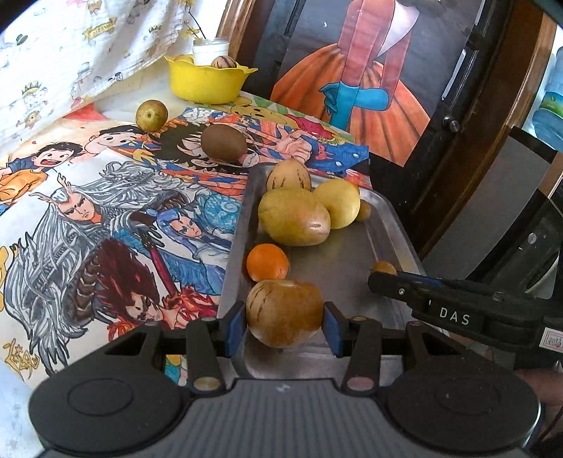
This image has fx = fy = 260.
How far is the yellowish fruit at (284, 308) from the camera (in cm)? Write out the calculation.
True span ≈ 3.8 cm
Opposite edges: (284, 279), (284, 347)
Apparent span = 347 − 279 = 68 px
Distance from the camera = focal length × true span / apparent span = 260 × 3.8 / 68 = 14.5 cm
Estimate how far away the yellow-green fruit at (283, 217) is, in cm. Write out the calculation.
True span ≈ 6.3 cm
Opposite edges: (258, 217), (329, 217)
Apparent span = 329 − 258 = 71 px
Distance from the camera = focal length × true span / apparent span = 260 × 6.3 / 71 = 23.1 cm
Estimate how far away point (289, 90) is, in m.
0.807
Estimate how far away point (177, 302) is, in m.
0.166
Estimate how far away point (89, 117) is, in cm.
31.3
